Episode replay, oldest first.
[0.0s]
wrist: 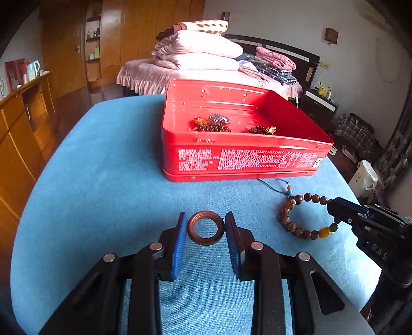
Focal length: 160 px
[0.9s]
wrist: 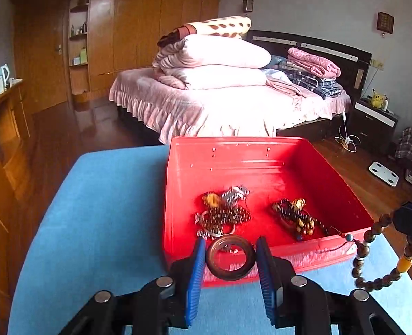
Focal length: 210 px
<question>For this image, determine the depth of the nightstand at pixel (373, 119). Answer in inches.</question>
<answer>58.9 inches</answer>
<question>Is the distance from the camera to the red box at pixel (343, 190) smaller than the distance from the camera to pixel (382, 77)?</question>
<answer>yep</answer>
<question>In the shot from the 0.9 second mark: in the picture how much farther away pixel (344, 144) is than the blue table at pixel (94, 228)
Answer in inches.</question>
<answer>56.2 inches</answer>
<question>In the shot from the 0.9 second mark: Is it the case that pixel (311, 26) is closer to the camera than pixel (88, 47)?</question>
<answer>yep</answer>
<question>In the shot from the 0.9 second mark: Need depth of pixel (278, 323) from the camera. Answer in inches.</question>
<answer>2.3 inches</answer>
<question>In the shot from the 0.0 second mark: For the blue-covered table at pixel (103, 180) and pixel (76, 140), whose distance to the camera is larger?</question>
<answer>pixel (76, 140)</answer>
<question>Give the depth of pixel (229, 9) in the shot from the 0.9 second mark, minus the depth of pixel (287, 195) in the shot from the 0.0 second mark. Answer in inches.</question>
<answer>107.2 inches</answer>
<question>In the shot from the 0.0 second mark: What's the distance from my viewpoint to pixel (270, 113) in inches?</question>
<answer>13.6 inches</answer>
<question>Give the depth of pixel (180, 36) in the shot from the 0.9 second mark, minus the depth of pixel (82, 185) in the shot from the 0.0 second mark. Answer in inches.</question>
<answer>30.7 inches</answer>
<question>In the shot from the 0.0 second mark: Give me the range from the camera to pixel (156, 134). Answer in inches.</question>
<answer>9.8 inches</answer>
